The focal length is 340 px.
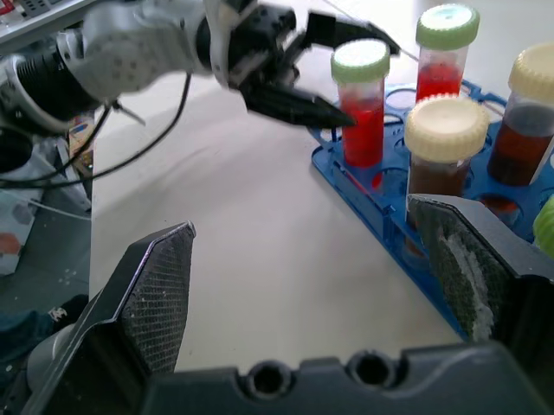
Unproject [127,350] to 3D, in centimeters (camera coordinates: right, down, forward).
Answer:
(-2.7, 2.6, 6.3)

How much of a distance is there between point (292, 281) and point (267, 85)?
0.474 feet

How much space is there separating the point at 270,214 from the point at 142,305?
22.9 centimetres

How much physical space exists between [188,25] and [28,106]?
144 millimetres

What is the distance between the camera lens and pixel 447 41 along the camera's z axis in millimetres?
203

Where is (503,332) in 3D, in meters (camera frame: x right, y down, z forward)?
(0.043, 0.023, 0.063)

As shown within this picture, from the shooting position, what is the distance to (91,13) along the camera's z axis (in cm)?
25.8

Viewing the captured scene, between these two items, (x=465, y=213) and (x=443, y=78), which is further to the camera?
(x=443, y=78)

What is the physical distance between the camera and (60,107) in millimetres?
281

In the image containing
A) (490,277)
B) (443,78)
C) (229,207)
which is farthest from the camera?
(229,207)

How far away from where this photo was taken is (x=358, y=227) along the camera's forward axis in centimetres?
27.1

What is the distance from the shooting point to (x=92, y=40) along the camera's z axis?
25.1 centimetres

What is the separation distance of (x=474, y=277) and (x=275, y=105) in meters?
0.200

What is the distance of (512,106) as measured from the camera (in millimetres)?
179

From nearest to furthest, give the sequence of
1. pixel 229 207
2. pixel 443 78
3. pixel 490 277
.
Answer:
pixel 490 277 → pixel 443 78 → pixel 229 207

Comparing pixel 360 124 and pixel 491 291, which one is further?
pixel 360 124

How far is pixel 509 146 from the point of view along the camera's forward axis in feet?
0.620

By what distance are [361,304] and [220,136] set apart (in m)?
0.243

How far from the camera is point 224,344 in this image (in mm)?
229

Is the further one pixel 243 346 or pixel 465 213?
pixel 243 346

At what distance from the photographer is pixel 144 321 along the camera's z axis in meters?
0.068

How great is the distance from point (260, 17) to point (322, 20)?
0.232ft

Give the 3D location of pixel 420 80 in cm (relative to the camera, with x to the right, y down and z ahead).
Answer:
(10.1, -8.7, 23.2)
